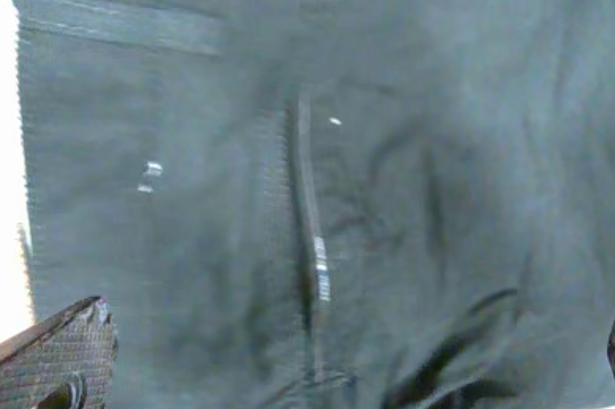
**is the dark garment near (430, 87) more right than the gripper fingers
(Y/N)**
Y

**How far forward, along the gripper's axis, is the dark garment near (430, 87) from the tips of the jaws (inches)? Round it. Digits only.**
6

